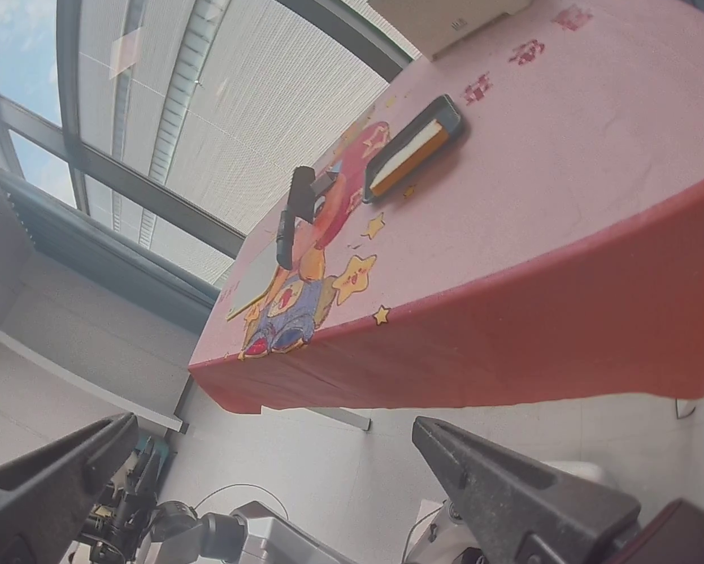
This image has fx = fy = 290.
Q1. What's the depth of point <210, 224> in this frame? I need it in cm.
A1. Around 161.1 centimeters

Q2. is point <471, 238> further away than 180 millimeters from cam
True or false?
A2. True

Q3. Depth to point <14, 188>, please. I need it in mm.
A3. Around 1268 millimeters

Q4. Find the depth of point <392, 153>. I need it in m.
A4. Around 0.384 meters

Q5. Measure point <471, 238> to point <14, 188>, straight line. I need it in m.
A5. Around 2.950 meters

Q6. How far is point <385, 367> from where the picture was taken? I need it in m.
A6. Around 0.347 meters

